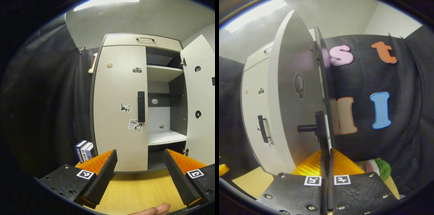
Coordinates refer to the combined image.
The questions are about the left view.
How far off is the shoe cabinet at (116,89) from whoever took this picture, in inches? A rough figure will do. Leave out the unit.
17
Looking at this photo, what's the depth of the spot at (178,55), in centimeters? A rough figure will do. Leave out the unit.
38
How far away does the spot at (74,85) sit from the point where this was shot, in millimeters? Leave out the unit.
985
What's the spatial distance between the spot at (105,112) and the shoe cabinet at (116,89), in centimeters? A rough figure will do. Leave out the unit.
13
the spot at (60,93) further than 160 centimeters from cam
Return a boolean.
False
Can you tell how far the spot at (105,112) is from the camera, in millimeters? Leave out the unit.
429
